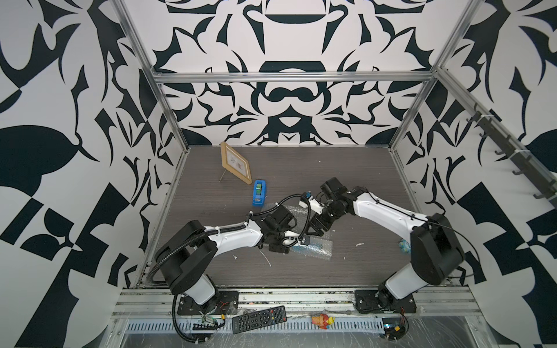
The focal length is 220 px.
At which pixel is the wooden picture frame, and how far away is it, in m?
(233, 161), 1.022 m
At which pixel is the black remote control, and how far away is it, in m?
(267, 317), 0.717 m
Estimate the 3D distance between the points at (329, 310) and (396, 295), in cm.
23.0
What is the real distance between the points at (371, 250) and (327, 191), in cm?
34.8
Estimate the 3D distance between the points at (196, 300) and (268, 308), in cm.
25.4
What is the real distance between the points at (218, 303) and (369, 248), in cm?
59.9
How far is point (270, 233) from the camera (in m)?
0.64
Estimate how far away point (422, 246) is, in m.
0.45
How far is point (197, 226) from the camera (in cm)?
48.8
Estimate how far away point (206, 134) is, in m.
1.20
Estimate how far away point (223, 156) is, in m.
0.95
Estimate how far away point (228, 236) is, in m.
0.52
